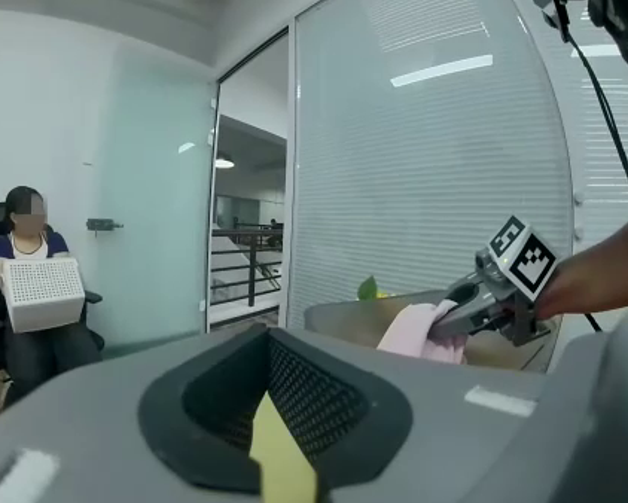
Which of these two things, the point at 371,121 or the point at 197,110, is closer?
the point at 371,121

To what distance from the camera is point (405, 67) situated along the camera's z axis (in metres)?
0.74

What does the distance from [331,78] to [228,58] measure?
1268mm

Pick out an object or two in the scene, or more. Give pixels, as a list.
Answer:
- thin yellow strip (287,479)

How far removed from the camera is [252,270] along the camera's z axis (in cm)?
247.2

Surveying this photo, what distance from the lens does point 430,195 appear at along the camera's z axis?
30.62 inches

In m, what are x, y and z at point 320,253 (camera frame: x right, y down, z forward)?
(0.032, 0.011, 1.068)

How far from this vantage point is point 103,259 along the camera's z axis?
3.729 ft

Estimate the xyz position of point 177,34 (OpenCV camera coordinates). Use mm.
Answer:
(-1117, -1912, 1180)

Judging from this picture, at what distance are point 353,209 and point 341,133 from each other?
35.5cm

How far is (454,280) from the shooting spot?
0.76 meters

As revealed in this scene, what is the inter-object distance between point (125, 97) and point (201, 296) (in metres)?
1.76

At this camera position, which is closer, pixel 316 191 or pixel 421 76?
pixel 421 76

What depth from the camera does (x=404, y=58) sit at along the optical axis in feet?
2.41

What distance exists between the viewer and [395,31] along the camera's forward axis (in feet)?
2.36

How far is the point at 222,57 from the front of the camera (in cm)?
148.1

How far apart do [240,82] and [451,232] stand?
2.37 metres

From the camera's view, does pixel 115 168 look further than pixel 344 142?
Yes
